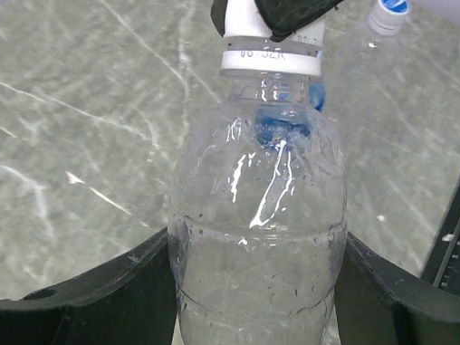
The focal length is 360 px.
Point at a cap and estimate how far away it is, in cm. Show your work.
Location: (388, 12)
Edge pixels: (373, 5), (403, 22)
Span in the image = √((403 − 373)² + (22 − 5)²) = 34 px
Physical span ≈ 3.0 cm
Distance from the camera = focal length × physical span ÷ span in the image = 360 × 3.0 ÷ 34 = 31.8 cm
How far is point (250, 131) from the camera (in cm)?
10.4
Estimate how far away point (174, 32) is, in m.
0.54
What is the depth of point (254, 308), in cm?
11.3
